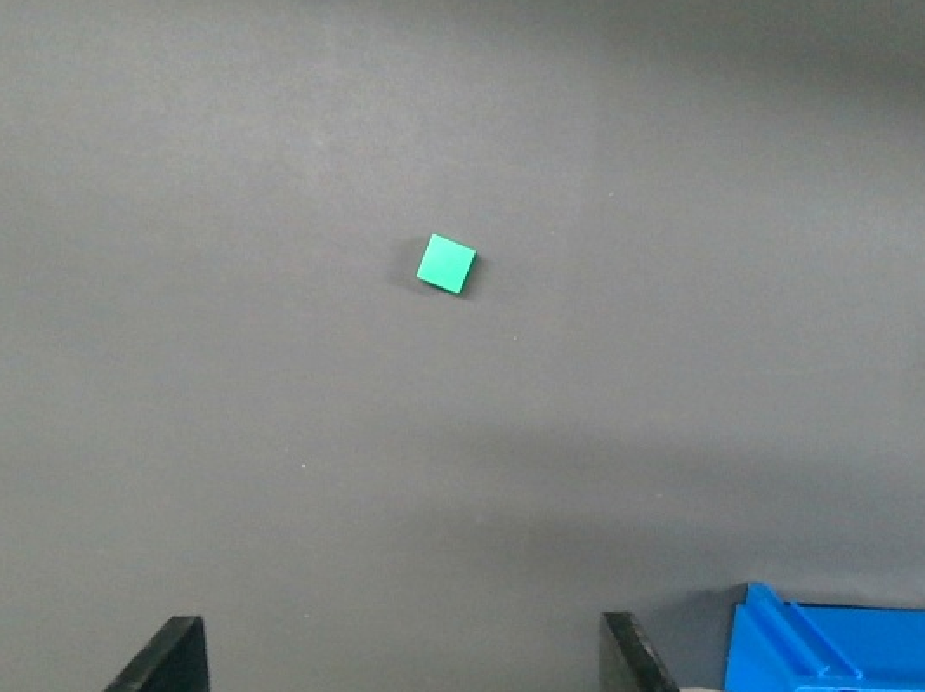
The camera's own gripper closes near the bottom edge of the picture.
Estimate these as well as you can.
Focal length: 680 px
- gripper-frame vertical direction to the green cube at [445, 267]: up
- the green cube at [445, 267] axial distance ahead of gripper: 37.2 centimetres
